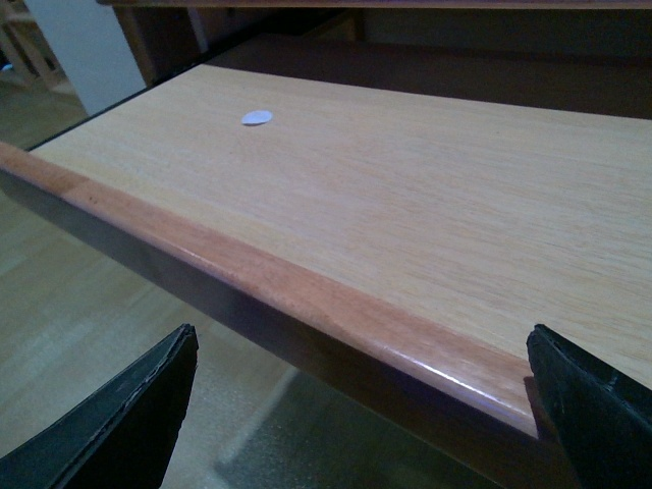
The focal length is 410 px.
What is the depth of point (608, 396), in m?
0.075
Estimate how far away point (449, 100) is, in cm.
30.2
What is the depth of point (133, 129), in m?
0.338
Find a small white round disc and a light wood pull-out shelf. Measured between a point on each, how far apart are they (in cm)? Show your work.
Small white round disc: pixel (257, 116), depth ≈ 32.6 cm
Light wood pull-out shelf: pixel (307, 295), depth ≈ 15.1 cm
Offset in the image plane ≈ 13.3 cm
Depth offset = 32.6 - 15.1 = 17.5 cm
Total distance = √(offset in the image plane² + depth offset²) = √(13.3² + 17.5²) = 22.0 cm
